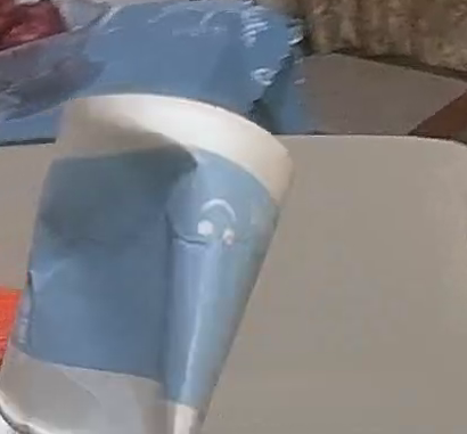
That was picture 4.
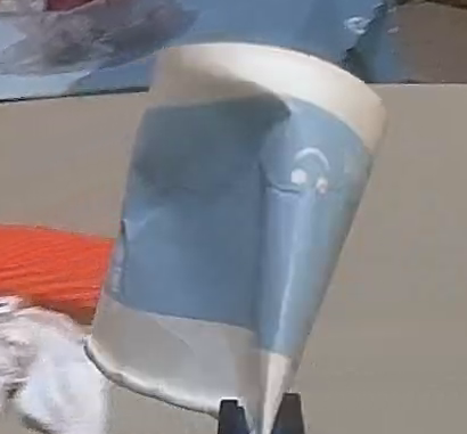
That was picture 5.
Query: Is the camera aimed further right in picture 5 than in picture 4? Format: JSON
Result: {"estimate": "no"}
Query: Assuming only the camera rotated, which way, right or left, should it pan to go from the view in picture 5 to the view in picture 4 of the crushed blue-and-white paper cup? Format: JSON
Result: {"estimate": "right"}
